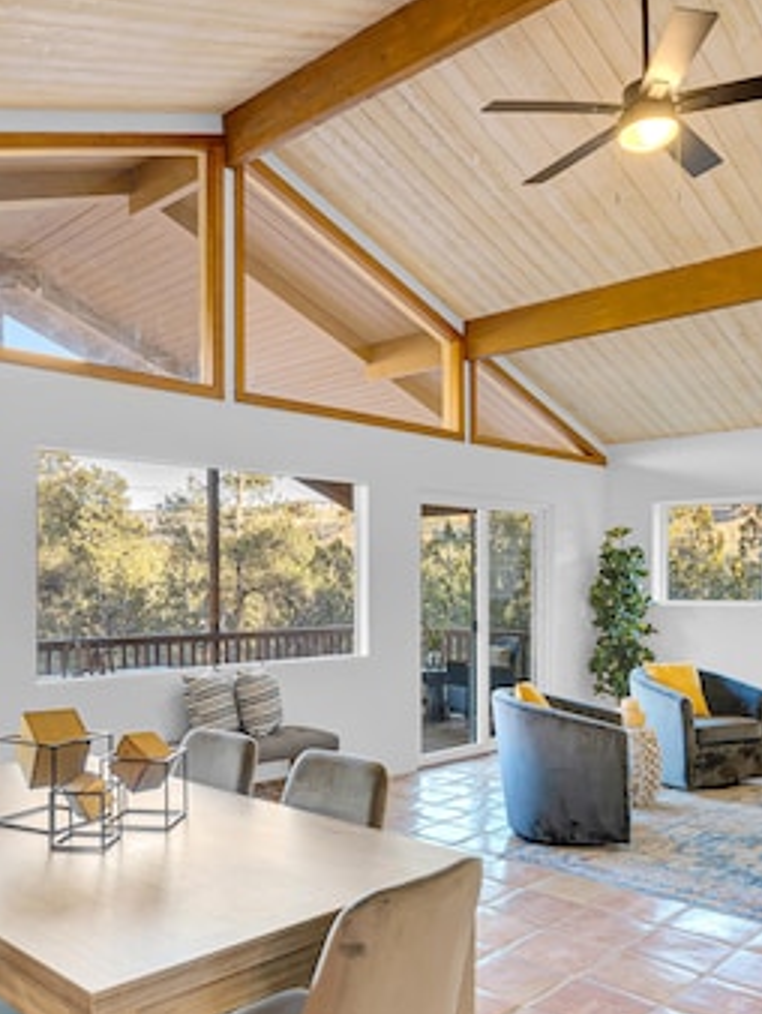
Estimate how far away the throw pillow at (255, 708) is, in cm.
525.8
